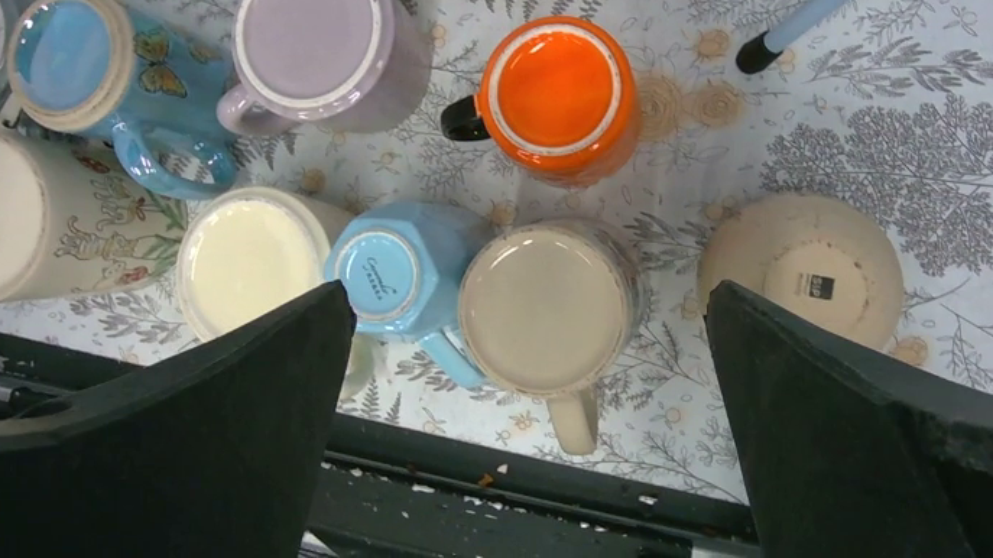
To centre the mug handle at pixel (165, 182) in a zoomed-in view, which direction should the image itself be dragged, right or left? right
On a round trip from its current spot to the mug handle at pixel (165, 182) and back, does the gripper's outbound leg head left in the camera view? yes
To bring the light blue mug at pixel (403, 253) into the middle of the view after focusing on the beige bottom-up mug at pixel (552, 286), should I tell the operator to pan left or right? left
From the camera's view, which side of the beige bottom-up mug at pixel (552, 286) should I push, left or right, to slide it away from the light blue mug at pixel (403, 253)? left
